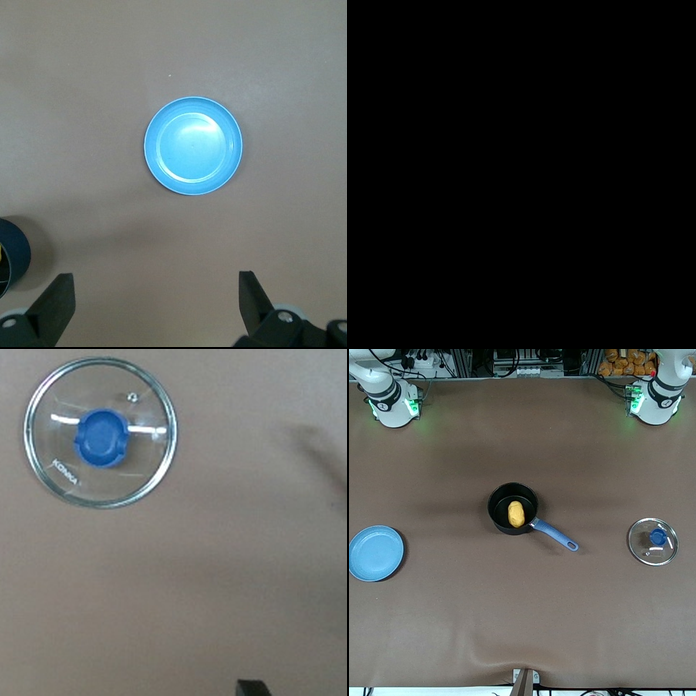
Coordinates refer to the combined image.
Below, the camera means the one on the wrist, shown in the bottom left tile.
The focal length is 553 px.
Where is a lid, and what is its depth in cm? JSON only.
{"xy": [101, 433], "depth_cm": 57.1}
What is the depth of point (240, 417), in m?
0.640
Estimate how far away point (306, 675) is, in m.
0.709
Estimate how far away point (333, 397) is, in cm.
64.3
